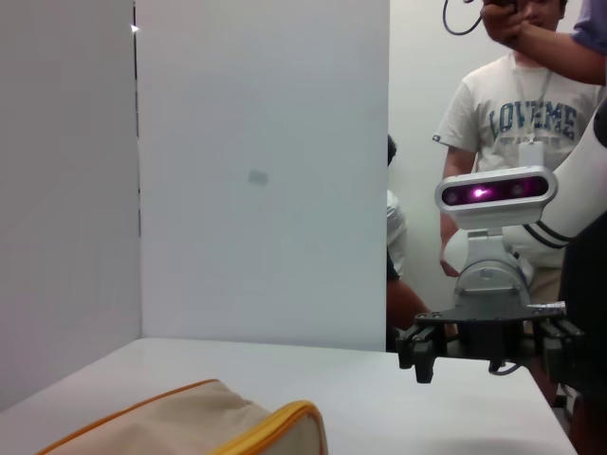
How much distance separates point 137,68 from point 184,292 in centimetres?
35.0

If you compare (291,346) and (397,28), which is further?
(397,28)

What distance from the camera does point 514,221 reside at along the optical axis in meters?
0.473

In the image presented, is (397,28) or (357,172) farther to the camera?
(397,28)

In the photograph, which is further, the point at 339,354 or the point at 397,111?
the point at 397,111

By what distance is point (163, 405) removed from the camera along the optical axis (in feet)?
1.097

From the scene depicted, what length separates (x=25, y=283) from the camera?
661 millimetres

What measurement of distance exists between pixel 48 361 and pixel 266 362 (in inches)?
11.00

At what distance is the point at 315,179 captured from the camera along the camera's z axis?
0.871 metres

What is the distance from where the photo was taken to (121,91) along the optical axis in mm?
840

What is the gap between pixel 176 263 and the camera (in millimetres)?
912

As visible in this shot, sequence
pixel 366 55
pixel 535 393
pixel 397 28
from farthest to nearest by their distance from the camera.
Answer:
pixel 397 28 > pixel 366 55 > pixel 535 393

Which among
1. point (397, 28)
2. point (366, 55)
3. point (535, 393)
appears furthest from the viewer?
point (397, 28)

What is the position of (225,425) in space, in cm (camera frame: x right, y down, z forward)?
(-4.3, 11.6, 34.6)

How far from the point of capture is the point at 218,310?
2.988 ft

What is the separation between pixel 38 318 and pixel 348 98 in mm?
510

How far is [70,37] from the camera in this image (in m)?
0.722

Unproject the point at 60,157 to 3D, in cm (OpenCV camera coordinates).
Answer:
(-29.0, -8.9, 71.4)

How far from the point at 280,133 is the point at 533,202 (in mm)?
493

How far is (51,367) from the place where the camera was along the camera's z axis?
0.715 m

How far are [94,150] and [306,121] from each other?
30.3 centimetres

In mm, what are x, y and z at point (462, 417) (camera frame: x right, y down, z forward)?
(180, 205, 634)

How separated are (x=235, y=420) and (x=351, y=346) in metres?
0.552
